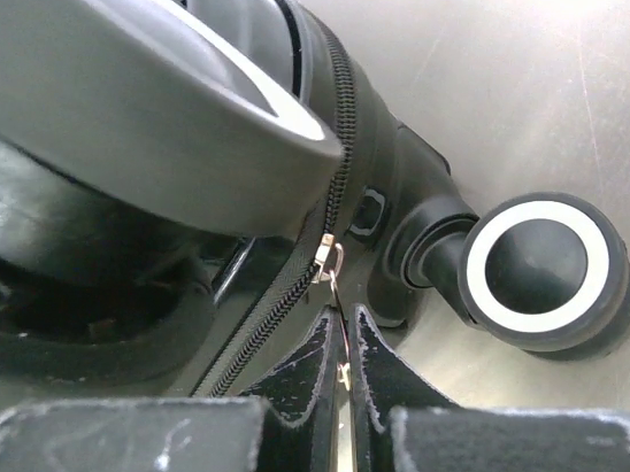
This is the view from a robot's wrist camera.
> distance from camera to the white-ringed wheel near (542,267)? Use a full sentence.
From the lens, the white-ringed wheel near (542,267) is about 16.2 cm away.
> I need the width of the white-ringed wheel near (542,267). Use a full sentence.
The breadth of the white-ringed wheel near (542,267) is about 5.7 cm.
